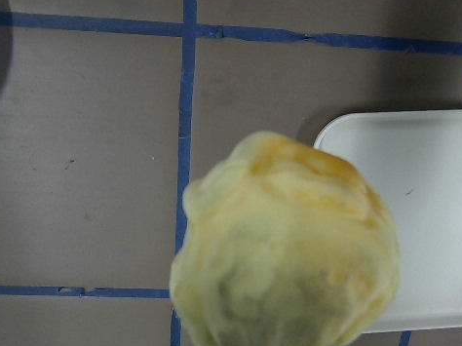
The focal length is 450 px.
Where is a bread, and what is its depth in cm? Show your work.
Position in the image: (288, 250)
Opposite edges: (186, 216), (355, 338)
Span in the image = sqrt((355 - 186)**2 + (338 - 216)**2) = 208 px
Actual span ~ 6.8 cm
Distance = focal length * actual span / span in the image = 450 * 6.8 / 208 = 14.7 cm
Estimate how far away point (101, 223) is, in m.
0.401
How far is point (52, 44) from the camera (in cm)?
34.4
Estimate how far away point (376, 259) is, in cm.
14.2
